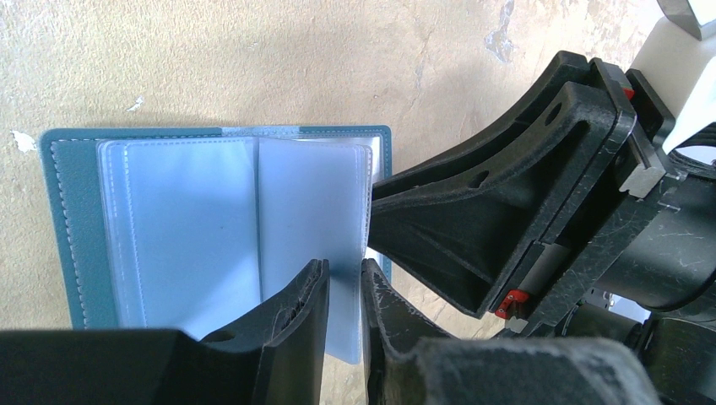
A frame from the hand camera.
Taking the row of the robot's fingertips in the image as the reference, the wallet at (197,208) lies above it.
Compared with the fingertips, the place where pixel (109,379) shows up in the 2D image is lower.
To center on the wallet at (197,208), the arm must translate left.
